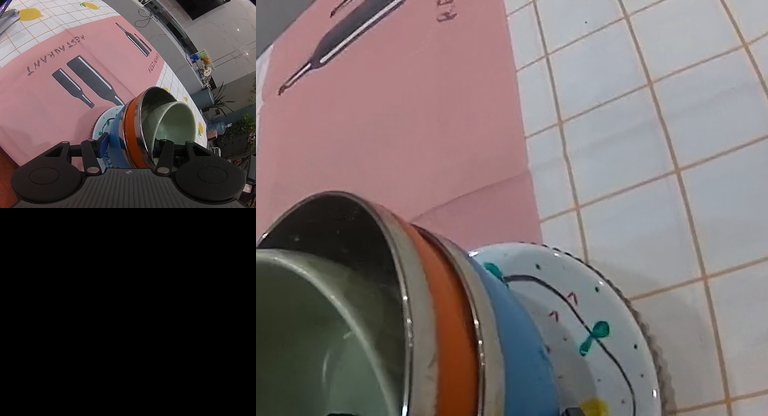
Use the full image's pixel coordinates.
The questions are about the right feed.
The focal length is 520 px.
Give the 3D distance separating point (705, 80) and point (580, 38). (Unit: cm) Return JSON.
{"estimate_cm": 8}
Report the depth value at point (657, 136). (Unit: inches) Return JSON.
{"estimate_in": 9}
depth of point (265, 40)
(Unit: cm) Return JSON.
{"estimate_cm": 162}
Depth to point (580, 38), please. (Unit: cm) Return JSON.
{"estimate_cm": 27}
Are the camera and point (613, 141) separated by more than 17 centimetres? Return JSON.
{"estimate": true}
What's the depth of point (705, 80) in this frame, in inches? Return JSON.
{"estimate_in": 9}
